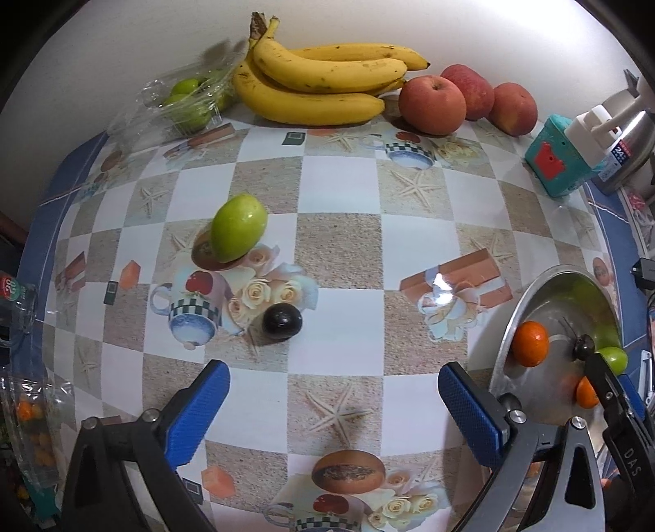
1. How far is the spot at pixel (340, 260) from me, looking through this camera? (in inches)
7 in
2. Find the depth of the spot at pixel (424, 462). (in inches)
6 in
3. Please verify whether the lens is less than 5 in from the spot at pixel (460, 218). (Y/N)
N
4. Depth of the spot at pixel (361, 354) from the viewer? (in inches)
7 in
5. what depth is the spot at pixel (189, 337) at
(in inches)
7 in
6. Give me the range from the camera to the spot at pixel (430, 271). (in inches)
7 in
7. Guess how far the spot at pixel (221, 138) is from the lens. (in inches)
9 in
